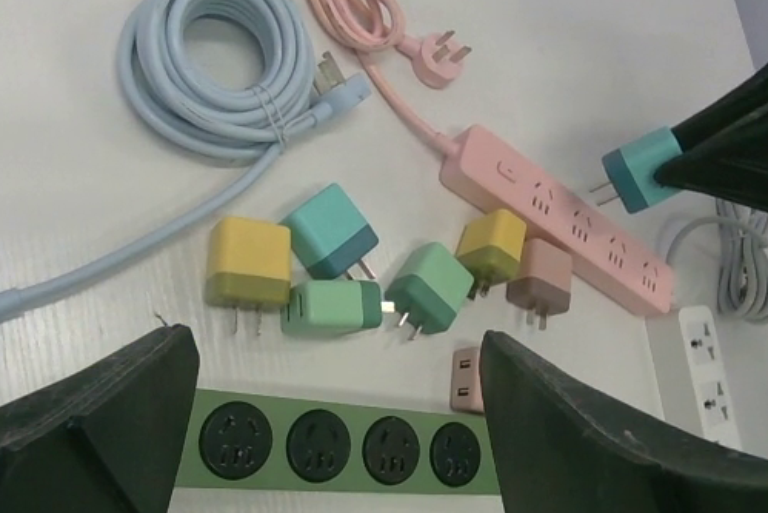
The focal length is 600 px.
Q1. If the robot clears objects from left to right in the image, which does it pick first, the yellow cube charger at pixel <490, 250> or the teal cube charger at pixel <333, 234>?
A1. the teal cube charger

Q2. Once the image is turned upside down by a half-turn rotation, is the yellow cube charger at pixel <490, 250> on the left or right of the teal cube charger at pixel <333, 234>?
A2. left

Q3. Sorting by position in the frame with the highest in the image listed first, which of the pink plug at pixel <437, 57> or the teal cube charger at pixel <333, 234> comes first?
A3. the pink plug

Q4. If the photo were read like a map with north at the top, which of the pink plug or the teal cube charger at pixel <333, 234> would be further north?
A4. the pink plug

